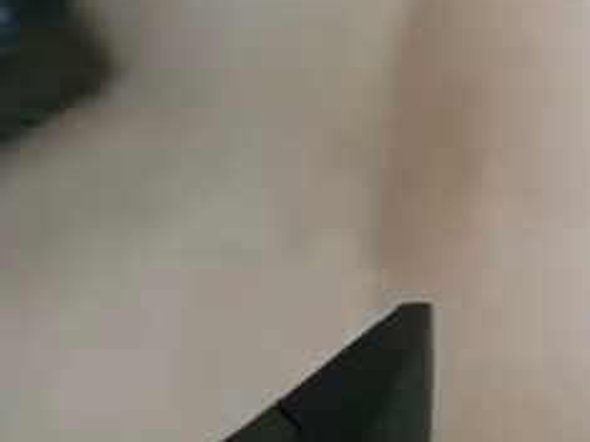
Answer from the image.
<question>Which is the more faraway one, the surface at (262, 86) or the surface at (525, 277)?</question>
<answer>the surface at (262, 86)</answer>
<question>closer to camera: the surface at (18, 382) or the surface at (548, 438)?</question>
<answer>the surface at (548, 438)</answer>
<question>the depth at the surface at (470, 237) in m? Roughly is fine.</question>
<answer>around 0.18 m</answer>
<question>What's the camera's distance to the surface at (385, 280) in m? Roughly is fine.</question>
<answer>around 0.18 m</answer>
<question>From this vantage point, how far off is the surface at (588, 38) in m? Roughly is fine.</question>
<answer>around 0.19 m</answer>
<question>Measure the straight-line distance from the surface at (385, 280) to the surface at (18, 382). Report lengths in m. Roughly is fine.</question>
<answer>around 0.09 m</answer>
